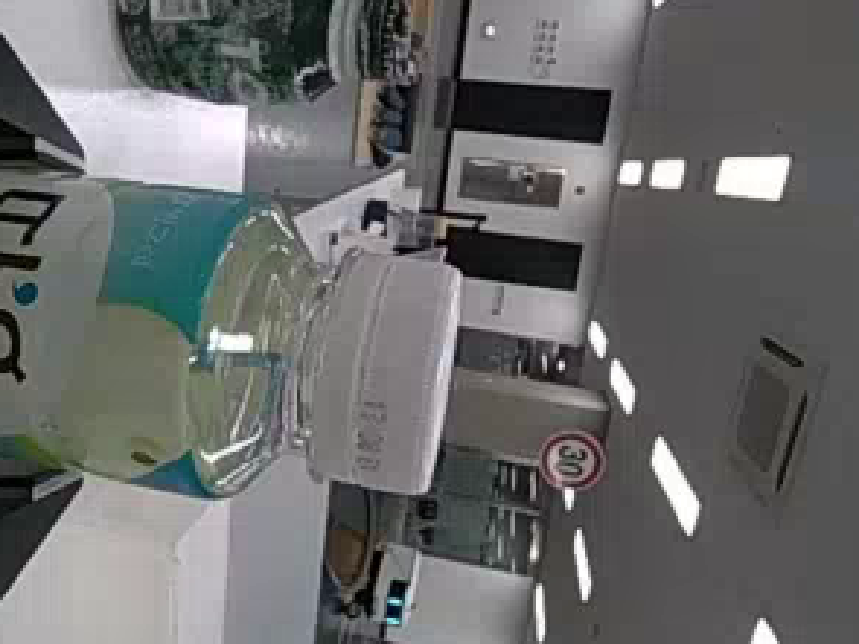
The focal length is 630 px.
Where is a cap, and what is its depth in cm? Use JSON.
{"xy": [385, 371], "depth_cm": 9.8}
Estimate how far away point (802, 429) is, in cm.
333.1
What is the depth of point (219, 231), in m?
0.10
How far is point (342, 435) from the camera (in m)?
0.10
